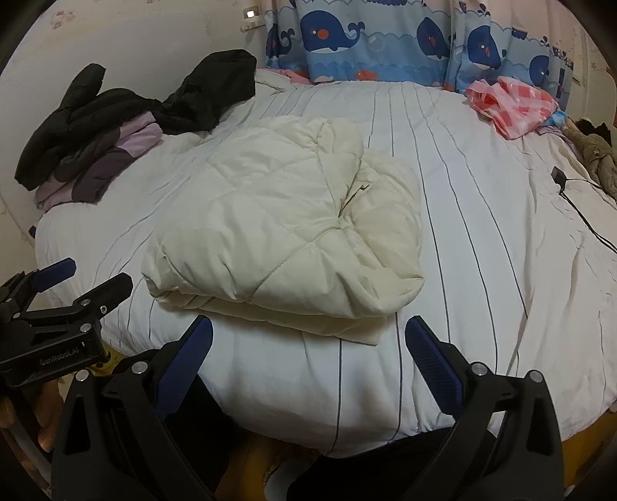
- depth at pixel (367, 109): 0.67 m.
- lens-to-pixel (332, 186) distance: 0.24 m.
- camera depth of pixel (336, 236): 0.18 m.
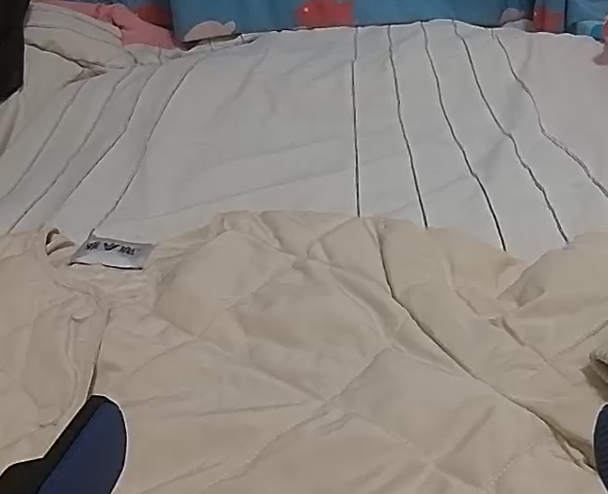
- depth at pixel (424, 416): 0.28 m.
- lens-to-pixel (445, 479) distance: 0.24 m.
- camera depth of pixel (72, 68): 0.84 m.
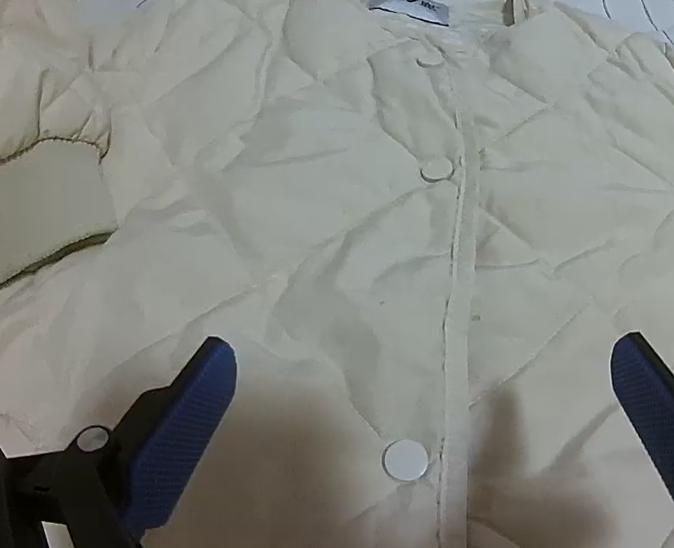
- depth at pixel (231, 40): 0.29 m.
- lens-to-pixel (576, 223) distance: 0.21 m.
- camera depth of pixel (465, 333): 0.18 m.
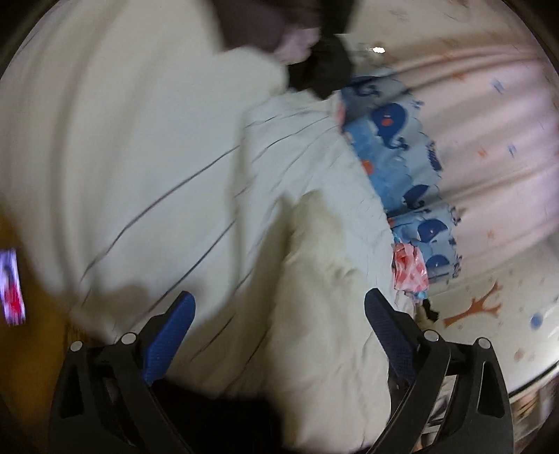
- depth at pixel (149, 253): 0.13 m.
- lens-to-pixel (170, 290) distance: 0.14 m.
- camera depth of pixel (448, 314): 1.40 m.
